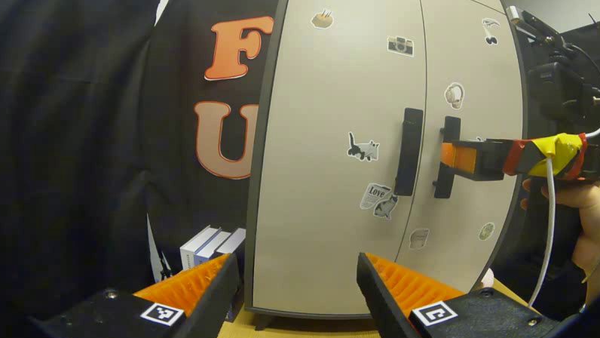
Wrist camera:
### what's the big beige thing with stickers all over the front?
a double-door cabinet

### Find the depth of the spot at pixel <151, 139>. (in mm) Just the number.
886

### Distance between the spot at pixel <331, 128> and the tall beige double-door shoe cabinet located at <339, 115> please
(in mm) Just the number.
27

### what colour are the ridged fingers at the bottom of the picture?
orange

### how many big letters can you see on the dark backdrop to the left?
two

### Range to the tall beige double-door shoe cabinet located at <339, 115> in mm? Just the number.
364

